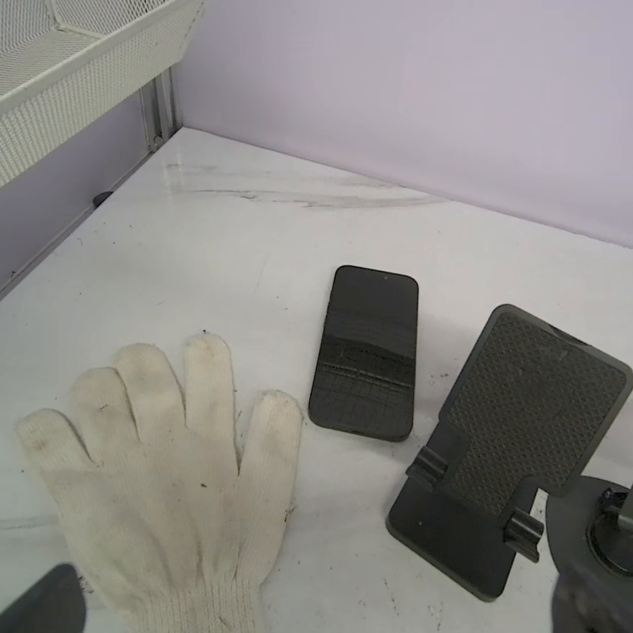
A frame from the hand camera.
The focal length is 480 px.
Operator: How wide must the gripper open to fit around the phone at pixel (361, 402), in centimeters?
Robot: 7.2 cm
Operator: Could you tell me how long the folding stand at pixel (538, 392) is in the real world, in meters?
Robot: 0.139 m
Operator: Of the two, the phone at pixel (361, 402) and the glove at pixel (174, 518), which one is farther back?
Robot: the phone
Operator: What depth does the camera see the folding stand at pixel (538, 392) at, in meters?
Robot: 0.239 m
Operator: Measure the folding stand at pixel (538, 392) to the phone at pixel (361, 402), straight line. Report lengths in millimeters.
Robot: 128 mm
